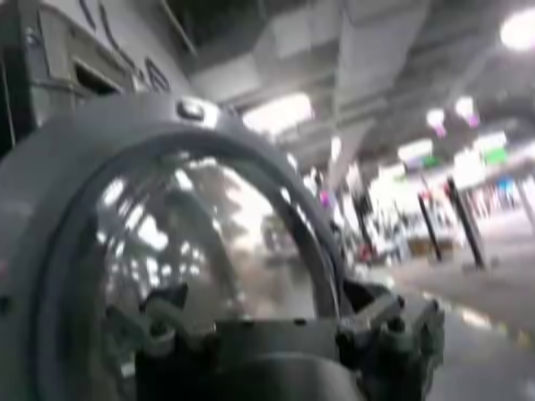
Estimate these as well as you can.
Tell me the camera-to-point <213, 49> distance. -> 4.99 metres
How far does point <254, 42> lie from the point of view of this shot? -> 4.83 metres
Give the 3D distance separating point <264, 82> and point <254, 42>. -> 0.99 metres
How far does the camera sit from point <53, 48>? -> 0.48 metres
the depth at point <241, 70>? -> 5.18 metres
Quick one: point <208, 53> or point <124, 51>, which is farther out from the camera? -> point <208, 53>
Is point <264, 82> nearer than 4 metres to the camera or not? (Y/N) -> N
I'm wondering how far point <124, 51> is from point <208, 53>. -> 2.24 metres
